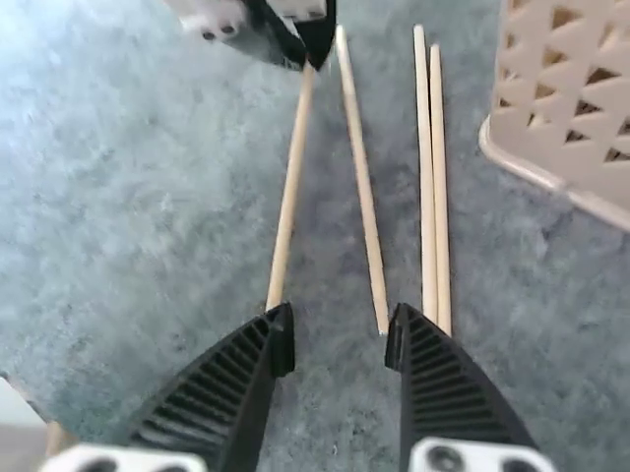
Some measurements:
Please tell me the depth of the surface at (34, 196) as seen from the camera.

about 11.0 inches

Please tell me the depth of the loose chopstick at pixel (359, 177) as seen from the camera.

about 8.9 inches

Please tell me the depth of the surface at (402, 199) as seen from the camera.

about 8.6 inches

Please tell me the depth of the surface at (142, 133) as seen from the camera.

about 10.9 inches

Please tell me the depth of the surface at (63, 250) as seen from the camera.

about 10.1 inches

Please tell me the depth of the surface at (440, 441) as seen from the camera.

about 3.1 inches

